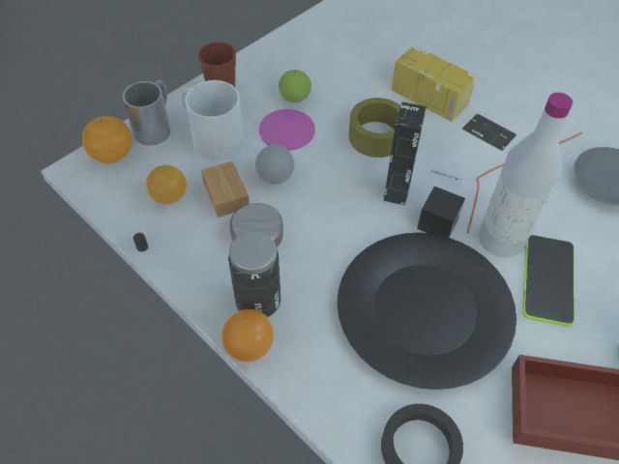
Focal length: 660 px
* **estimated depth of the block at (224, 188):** 1.082 m.
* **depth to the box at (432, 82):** 1.189 m.
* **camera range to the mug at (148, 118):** 1.129 m.
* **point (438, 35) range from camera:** 1.373 m.
